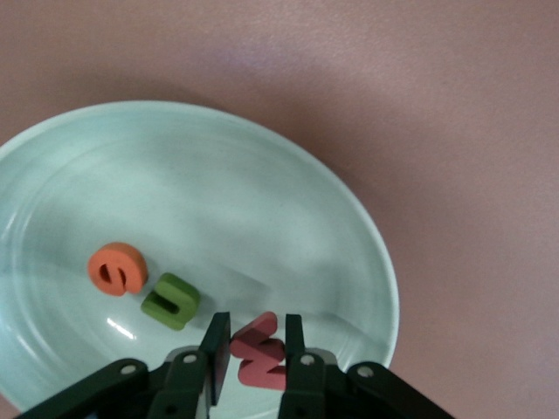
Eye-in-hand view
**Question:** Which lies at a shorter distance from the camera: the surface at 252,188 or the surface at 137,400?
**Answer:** surface at 137,400

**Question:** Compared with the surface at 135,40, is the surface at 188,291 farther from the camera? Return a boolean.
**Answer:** true

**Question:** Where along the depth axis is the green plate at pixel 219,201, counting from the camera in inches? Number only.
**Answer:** 6.0

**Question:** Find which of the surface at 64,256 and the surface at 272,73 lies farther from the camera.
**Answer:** surface at 64,256

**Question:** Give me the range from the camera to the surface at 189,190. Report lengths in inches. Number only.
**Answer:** 5.9

